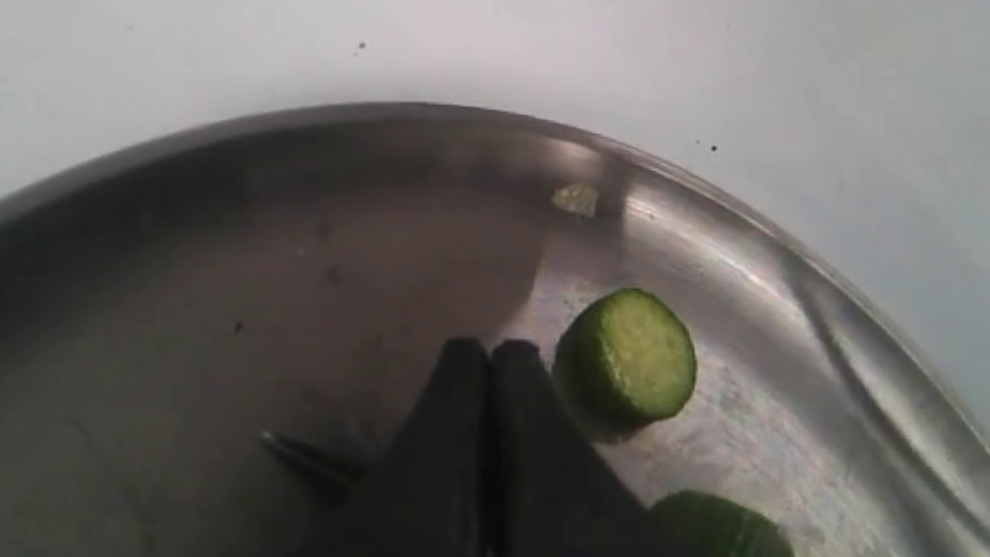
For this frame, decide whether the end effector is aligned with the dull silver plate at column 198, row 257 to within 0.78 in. Nope.
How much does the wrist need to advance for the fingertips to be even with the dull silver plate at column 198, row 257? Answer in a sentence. The approach depth from the fingertips to the dull silver plate at column 198, row 257 is about 1.3 cm.
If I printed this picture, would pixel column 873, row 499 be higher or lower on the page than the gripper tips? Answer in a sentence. Pixel column 873, row 499 is lower in the picture.
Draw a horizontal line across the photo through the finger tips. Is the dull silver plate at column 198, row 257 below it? Nope.
